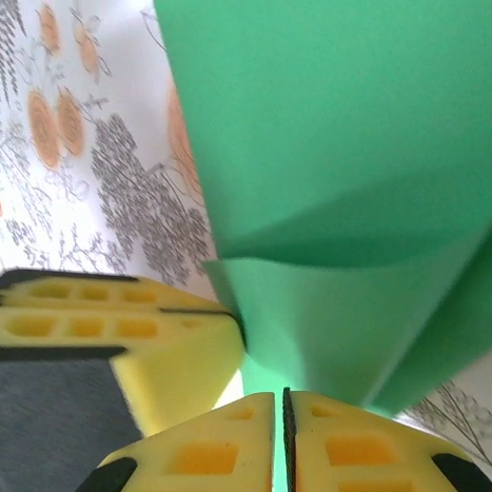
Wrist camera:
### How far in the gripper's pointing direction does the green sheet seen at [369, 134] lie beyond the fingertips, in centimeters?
Approximately 1.2 centimeters

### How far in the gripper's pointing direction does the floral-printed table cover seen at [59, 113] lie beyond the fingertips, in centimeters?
Approximately 13.5 centimeters

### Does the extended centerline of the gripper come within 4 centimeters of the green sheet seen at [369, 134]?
Nope

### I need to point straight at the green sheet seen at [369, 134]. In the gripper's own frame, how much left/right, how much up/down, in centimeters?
Right by 1.7 centimeters, up by 5.9 centimeters

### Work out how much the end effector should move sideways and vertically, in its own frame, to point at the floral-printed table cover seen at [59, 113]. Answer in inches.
Left by 4.1 inches, up by 2.0 inches

